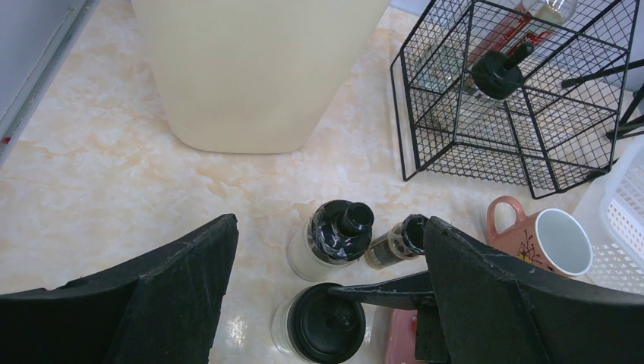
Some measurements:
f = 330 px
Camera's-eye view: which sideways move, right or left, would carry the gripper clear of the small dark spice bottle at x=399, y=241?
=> left
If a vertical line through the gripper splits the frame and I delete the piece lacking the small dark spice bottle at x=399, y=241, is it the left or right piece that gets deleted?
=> left
